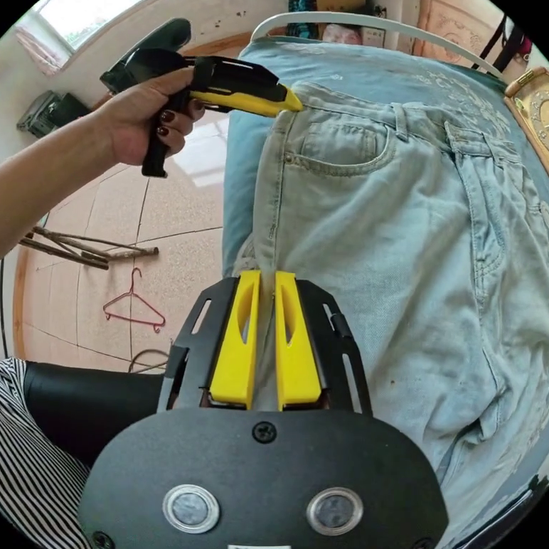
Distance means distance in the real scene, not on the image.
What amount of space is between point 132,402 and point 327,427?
0.961 feet

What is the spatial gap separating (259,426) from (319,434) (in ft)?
0.054

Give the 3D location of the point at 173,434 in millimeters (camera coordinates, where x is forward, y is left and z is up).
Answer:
(39, 27, -43)

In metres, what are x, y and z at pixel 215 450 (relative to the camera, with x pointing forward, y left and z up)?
(0.038, 0.015, -0.045)

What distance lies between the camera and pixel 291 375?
0.064 meters

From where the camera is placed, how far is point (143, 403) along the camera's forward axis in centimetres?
20.1

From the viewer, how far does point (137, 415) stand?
0.190 m

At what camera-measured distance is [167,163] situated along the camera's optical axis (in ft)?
3.373

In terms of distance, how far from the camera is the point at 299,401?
0.058m

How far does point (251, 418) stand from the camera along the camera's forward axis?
0.152ft

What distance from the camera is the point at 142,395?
21.0 centimetres

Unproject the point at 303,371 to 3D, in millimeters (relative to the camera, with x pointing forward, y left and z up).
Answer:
(66, -10, -34)

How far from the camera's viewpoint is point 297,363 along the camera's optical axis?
0.069 metres

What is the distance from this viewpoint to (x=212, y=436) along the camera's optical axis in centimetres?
4.1
